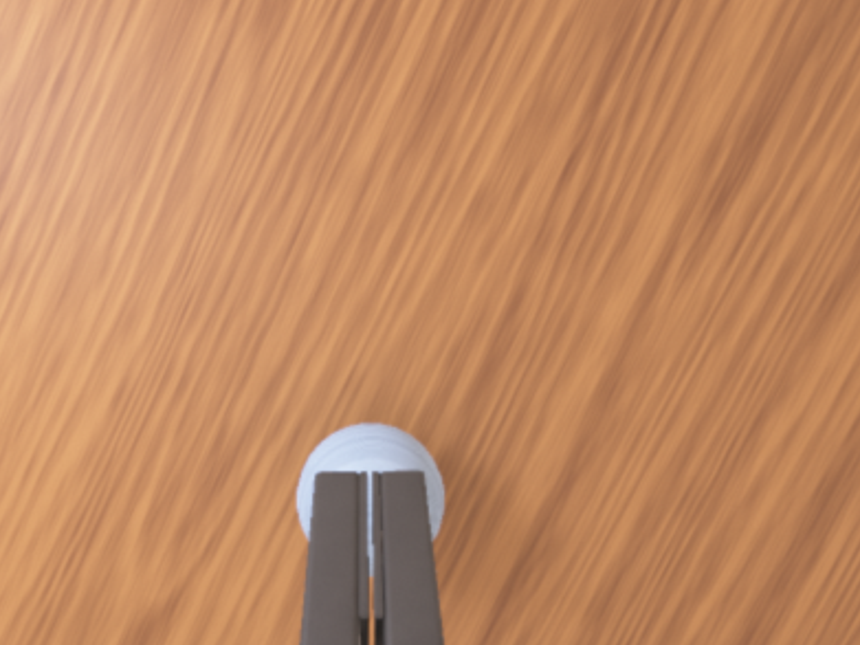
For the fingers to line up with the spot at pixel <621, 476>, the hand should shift 124 millimeters right.
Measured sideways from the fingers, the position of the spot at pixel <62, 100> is 136 millimeters left.
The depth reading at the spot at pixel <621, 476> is 255 millimeters.
